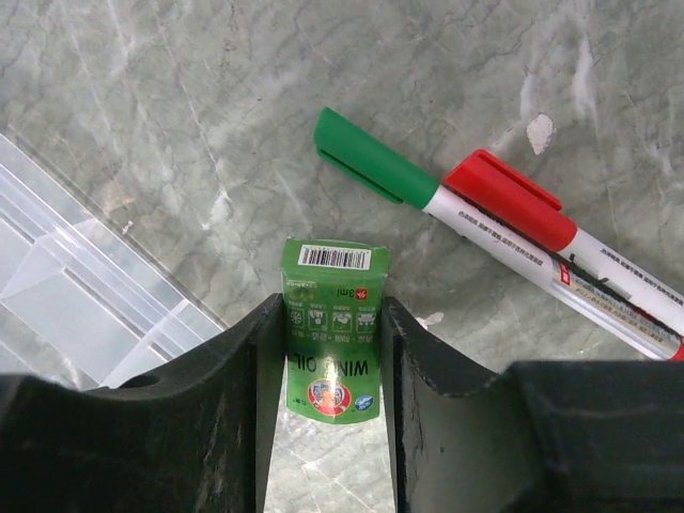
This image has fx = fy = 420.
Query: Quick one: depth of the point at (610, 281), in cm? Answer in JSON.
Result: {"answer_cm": 12.8}
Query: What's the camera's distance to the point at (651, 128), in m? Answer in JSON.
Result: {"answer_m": 0.122}
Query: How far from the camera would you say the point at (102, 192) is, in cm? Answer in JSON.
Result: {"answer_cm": 15.4}
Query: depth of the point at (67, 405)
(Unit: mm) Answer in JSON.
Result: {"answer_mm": 40}
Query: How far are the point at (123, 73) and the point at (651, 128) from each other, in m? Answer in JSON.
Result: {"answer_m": 0.167}
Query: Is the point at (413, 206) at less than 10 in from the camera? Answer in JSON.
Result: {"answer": true}
